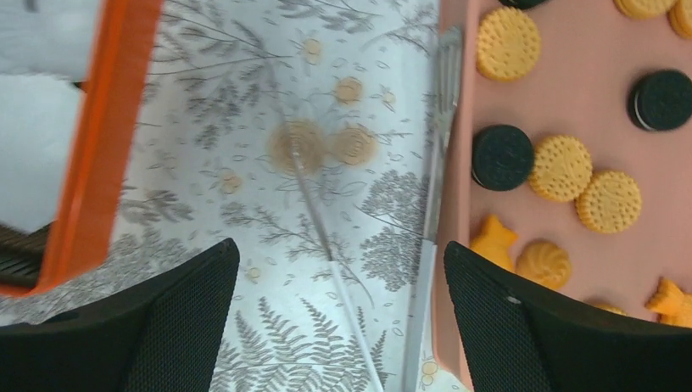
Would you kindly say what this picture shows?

Two dark gripper fingers reach over a plant-patterned surface, with a pink tray of golden and dark cookies on the right, long thin utensils in the middle, and part of an orange-edged container on the left.

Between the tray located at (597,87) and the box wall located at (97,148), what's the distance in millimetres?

336 millimetres.

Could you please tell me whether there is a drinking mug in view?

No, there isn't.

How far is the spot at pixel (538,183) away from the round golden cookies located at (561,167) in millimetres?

21 millimetres.

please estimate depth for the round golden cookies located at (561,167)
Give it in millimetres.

256 millimetres.

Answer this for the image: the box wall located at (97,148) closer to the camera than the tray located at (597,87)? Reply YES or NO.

YES.

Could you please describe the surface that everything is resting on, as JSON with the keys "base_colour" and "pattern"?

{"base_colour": "white", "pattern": "grey leaves and plant sprigs with some tan flowers"}

